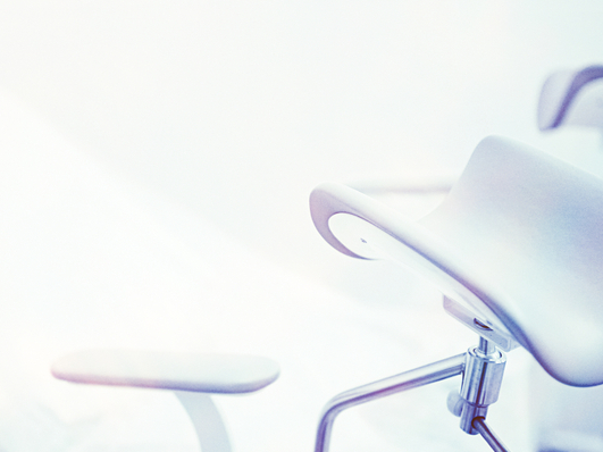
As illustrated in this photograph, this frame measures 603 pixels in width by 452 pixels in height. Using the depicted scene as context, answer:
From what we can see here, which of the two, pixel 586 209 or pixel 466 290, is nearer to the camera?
pixel 466 290

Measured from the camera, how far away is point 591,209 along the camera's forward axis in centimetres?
89

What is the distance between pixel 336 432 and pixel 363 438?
0.05 metres

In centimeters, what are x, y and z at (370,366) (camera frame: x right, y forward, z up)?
(14, 135, -29)

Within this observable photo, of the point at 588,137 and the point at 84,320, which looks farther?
the point at 588,137

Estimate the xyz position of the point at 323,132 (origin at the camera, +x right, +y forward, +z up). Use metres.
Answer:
(0.05, 1.66, 0.24)

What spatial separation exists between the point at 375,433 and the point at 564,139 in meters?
1.02

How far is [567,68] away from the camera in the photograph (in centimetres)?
142

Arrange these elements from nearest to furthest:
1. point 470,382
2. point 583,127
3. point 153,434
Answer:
point 470,382 → point 153,434 → point 583,127

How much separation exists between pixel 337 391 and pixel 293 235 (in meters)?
0.49

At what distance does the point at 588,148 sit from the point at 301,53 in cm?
83

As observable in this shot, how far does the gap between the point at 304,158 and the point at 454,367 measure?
0.92 m

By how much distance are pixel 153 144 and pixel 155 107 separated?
9 centimetres

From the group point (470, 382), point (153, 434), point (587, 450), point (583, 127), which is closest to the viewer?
point (470, 382)

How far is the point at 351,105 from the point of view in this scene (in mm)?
1661

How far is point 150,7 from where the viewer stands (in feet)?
4.91

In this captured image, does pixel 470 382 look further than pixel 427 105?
No

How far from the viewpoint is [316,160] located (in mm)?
1669

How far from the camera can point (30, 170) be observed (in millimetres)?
1336

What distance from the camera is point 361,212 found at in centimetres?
71

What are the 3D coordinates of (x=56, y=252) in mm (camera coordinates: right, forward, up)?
(-526, 1319, -57)

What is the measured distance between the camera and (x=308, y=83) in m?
1.63

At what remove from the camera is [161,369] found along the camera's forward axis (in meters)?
0.85
